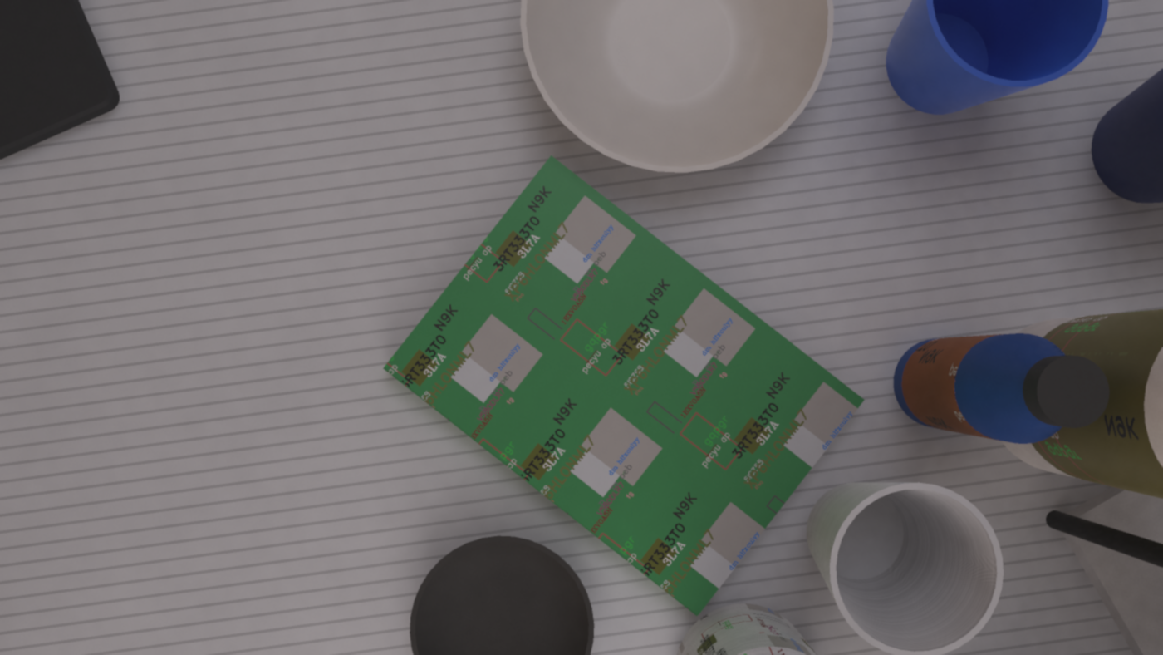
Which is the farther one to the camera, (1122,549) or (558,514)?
(558,514)

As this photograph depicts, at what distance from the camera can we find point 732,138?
53.3 cm

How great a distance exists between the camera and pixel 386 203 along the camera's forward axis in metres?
0.55

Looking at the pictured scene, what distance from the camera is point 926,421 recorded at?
1.718 feet

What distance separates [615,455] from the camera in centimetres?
53.3

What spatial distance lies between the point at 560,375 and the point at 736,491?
0.12 m

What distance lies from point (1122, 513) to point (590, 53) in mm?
393

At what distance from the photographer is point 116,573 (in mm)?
547

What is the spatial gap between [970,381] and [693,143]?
197 mm

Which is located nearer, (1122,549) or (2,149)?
(1122,549)

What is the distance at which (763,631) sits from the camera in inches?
19.09

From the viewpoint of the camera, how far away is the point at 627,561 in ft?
1.75

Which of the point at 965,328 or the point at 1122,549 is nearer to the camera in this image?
the point at 1122,549

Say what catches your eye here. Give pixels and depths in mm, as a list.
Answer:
- book [624,385]: 534 mm
- cup [907,563]: 530 mm

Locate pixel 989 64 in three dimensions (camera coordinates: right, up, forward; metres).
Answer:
(0.233, 0.150, 0.551)

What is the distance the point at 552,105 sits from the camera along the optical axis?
51.3cm

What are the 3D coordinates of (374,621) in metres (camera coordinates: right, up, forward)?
(-0.117, -0.166, 0.546)

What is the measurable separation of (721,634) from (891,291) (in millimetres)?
215
